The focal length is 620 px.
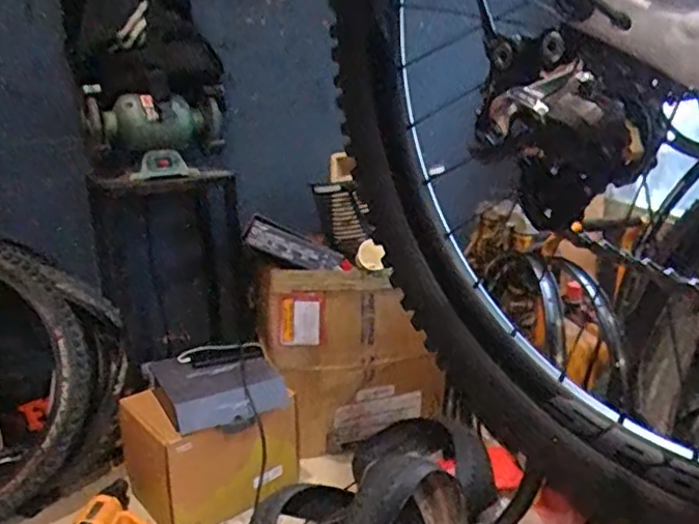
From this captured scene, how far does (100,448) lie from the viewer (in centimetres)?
145.0

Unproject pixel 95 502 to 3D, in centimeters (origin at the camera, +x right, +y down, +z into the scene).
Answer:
(-53.3, 50.7, 131.0)

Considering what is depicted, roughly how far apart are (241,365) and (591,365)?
30.63 inches

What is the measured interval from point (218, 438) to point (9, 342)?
610 mm

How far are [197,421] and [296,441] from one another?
25.1cm

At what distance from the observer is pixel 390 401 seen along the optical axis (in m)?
1.577

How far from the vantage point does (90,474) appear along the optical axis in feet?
4.728

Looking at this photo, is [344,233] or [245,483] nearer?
[245,483]

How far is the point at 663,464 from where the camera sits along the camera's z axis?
0.402m

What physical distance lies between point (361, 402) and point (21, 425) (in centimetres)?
88.3

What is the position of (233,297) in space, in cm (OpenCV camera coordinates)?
(-34.8, 10.8, 187.5)

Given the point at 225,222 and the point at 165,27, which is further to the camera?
the point at 225,222

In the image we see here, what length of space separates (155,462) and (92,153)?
726mm

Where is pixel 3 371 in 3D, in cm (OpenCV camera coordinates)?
(-85.5, 27.1, 154.0)

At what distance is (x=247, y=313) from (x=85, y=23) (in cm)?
100.8

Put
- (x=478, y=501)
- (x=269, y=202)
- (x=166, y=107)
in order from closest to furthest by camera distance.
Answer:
1. (x=478, y=501)
2. (x=166, y=107)
3. (x=269, y=202)

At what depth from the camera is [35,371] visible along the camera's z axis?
157.0 centimetres

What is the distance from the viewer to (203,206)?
62.64 inches

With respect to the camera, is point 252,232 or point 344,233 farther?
point 344,233

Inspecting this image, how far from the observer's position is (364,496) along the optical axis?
3.706 feet

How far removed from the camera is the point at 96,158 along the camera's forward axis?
1.438 metres

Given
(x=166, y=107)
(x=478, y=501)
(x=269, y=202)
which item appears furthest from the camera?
(x=269, y=202)

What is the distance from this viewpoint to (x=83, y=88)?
4.277 feet
